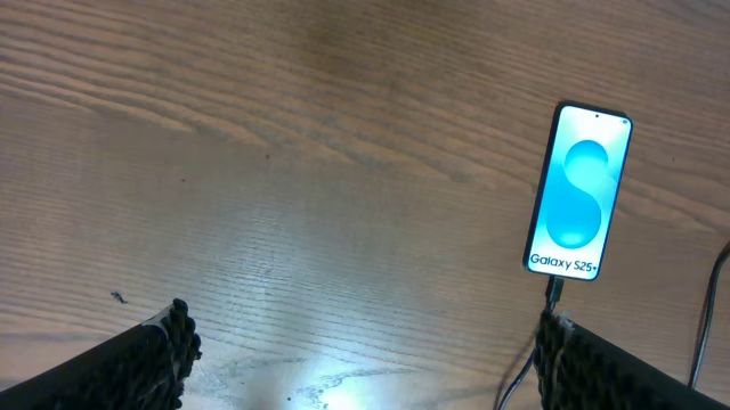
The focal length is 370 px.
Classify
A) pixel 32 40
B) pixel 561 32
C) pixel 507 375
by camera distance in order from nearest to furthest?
pixel 32 40 → pixel 561 32 → pixel 507 375

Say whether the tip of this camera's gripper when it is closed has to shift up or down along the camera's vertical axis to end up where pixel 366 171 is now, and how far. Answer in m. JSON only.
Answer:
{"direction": "up", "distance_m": 0.063}

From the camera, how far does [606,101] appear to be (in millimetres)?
344

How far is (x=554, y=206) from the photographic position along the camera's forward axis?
33.9 cm

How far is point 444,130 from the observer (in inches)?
12.90

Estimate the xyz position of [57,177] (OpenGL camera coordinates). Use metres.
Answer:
(-0.249, 0.023, -0.294)

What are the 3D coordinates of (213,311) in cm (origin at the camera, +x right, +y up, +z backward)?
(-13.4, -9.2, -32.0)

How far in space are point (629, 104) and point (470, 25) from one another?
0.560 feet

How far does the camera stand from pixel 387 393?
0.346m

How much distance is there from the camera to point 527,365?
0.358 meters

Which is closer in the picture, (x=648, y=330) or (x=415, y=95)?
(x=415, y=95)

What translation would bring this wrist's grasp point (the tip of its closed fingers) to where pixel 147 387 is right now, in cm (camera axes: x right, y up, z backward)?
(-4.8, -0.7, 1.3)

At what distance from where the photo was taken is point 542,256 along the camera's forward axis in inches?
13.52

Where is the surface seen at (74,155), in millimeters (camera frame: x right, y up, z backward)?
(-235, 40, -293)

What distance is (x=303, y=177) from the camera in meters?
0.317

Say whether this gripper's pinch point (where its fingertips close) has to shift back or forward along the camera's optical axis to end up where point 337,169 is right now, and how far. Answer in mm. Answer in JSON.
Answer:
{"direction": "forward", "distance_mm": 224}

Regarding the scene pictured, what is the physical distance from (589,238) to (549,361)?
0.976 ft

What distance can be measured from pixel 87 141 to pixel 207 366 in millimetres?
212

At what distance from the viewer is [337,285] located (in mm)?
330

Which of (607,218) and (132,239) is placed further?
(607,218)

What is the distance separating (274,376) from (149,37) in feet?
0.997

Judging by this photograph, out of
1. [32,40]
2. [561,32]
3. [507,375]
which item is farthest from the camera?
[507,375]

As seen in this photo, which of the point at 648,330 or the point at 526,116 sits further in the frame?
the point at 648,330

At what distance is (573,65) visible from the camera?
336 mm

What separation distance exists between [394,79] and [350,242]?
146 mm

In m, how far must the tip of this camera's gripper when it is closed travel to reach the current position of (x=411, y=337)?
0.266

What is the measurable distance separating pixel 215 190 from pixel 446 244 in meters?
0.207
